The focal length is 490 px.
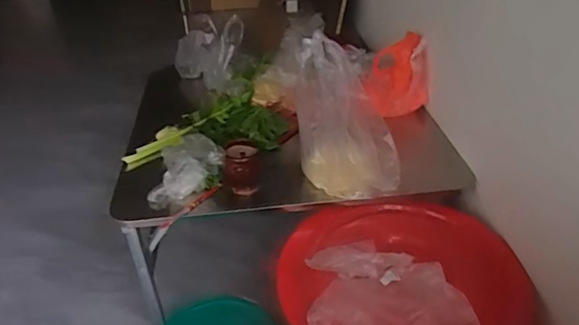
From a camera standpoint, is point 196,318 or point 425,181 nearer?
point 196,318

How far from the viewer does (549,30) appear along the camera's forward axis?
157.3cm

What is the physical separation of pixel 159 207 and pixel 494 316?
775 mm

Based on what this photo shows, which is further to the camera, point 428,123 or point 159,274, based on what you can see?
point 159,274

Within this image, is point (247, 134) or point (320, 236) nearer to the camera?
point (320, 236)

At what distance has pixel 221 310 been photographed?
3.630 feet

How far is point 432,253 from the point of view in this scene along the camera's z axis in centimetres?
105.1

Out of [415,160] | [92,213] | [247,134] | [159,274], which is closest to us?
[247,134]

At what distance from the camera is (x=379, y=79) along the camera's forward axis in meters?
1.389

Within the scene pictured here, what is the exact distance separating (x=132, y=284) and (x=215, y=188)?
0.614 m

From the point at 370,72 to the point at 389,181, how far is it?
1.420 ft

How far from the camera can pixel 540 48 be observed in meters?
1.571

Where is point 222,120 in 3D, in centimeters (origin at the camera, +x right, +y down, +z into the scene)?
(-18.6, -11.8, 136.2)

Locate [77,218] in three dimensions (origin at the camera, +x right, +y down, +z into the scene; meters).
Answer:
(-0.814, 0.216, 1.874)

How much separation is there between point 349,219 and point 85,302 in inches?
38.07

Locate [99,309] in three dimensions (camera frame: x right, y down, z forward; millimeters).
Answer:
(-615, 476, 1582)

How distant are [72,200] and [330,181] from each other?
4.030 ft

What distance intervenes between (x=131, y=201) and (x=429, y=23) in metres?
1.286

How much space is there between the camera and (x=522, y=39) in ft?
5.444

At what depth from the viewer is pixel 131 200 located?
115.8 cm

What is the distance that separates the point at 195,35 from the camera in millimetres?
1557

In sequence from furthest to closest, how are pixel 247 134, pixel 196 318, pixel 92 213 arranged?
pixel 92 213, pixel 247 134, pixel 196 318

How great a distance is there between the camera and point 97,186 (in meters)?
1.858
